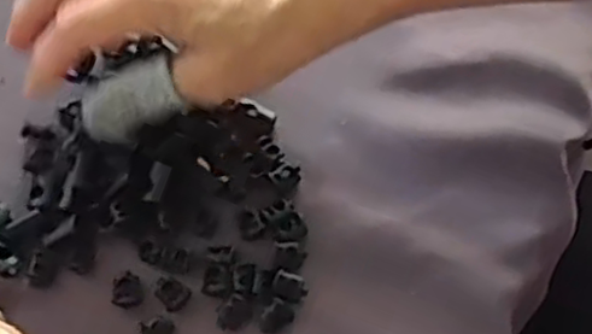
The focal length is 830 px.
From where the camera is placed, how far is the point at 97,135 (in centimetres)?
34.6

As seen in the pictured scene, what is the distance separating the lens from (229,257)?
37.7 centimetres

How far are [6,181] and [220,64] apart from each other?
13.8cm

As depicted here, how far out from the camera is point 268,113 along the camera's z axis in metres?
0.404

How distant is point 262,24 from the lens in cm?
32.8

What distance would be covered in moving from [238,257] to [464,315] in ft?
0.348

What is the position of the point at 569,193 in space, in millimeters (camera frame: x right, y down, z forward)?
(130, 13, 399)

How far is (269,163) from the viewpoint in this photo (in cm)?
39.3

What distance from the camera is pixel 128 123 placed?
0.347 metres

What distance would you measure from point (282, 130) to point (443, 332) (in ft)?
0.396

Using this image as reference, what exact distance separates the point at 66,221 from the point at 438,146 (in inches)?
7.11

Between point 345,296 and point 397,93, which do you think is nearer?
point 345,296

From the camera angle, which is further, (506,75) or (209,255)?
(506,75)

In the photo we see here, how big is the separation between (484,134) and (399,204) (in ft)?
0.184

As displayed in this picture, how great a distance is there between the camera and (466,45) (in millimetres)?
422

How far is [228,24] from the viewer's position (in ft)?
1.067

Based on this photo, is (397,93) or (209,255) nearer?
(209,255)

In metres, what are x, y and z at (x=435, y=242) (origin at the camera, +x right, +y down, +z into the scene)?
(0.065, 0.035, 0.387)

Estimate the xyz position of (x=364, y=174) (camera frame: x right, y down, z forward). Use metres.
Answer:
(0.033, 0.004, 0.400)

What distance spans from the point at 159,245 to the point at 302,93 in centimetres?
10.3

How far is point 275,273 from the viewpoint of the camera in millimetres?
373
